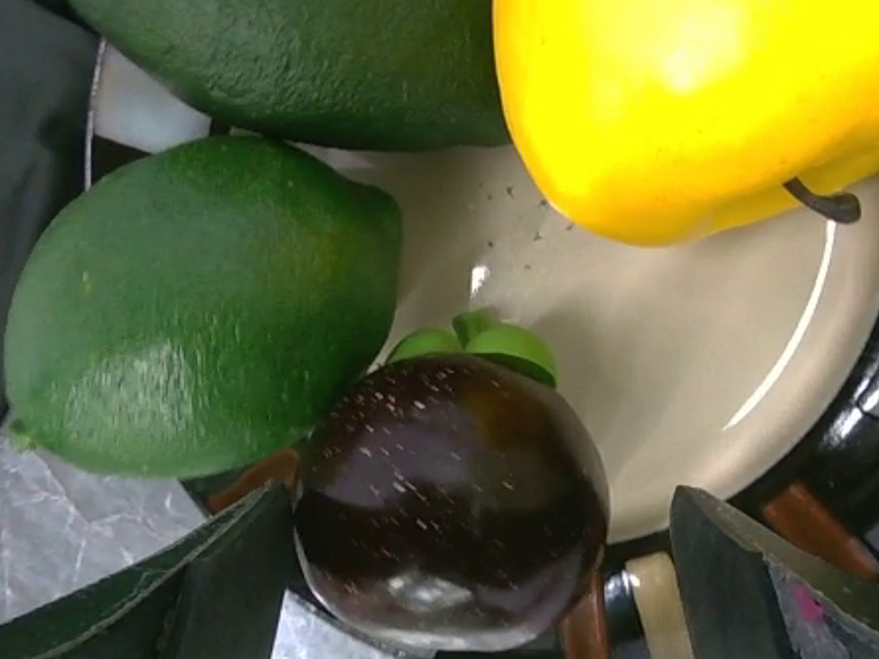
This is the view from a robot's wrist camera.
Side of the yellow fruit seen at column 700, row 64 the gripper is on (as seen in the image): left
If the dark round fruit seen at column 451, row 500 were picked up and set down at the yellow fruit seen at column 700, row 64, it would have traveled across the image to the right.
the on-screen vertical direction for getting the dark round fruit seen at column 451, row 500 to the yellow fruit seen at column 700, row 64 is up
